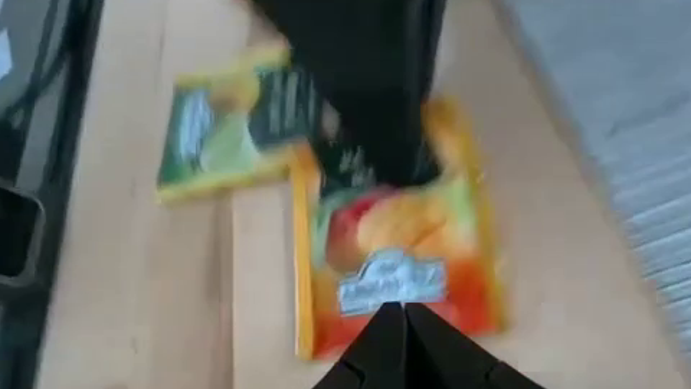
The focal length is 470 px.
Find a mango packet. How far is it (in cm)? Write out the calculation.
Pixel: (393, 244)
Opposite edges: (296, 241), (489, 212)
Span in the image = √((489 − 296)² + (241 − 212)²) = 195 px
True span ≈ 6.5 cm
Depth = focal length × true span ÷ span in the image = 470 × 6.5 ÷ 195 = 15.7 cm
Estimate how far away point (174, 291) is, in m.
0.177
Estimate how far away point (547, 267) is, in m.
0.129
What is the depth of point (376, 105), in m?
0.130
